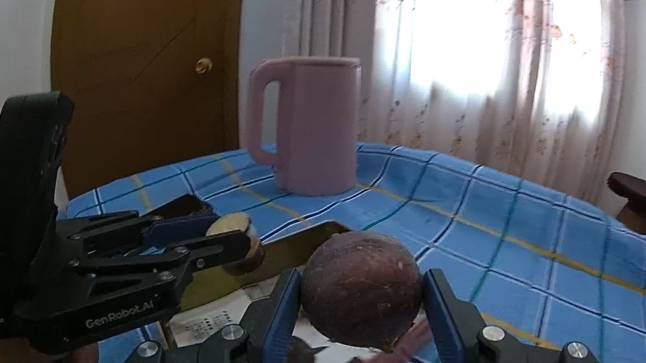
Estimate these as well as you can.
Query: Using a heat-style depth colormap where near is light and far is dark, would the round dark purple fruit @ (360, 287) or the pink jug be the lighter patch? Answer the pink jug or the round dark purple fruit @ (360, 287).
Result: the round dark purple fruit
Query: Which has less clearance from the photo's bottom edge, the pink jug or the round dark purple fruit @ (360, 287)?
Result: the round dark purple fruit
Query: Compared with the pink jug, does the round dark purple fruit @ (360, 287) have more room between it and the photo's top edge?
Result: yes
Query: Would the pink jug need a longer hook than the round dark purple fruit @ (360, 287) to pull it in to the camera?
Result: yes
